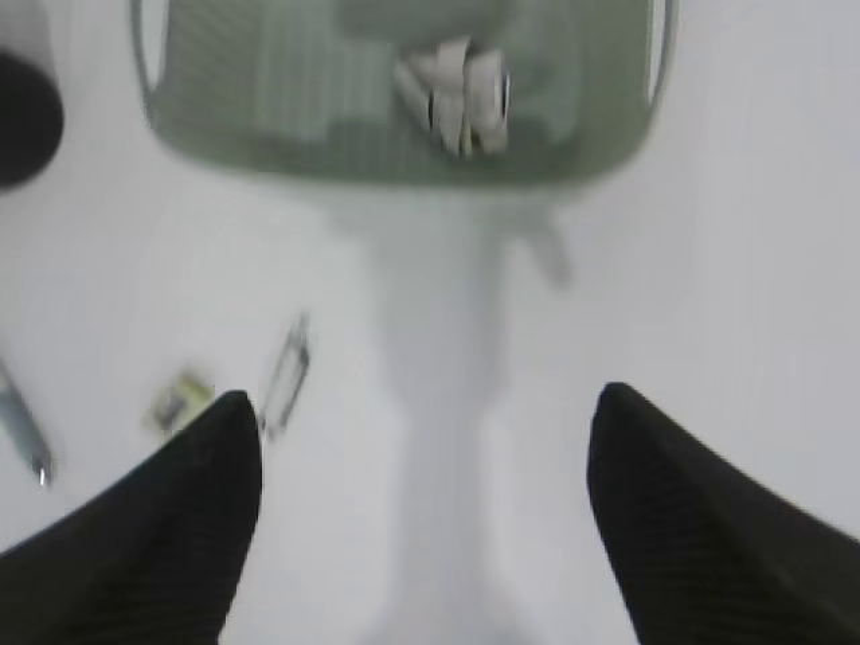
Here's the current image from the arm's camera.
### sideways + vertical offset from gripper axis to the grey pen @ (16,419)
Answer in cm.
left 20.9 / down 12.7

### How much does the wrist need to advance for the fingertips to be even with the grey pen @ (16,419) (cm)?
19.3

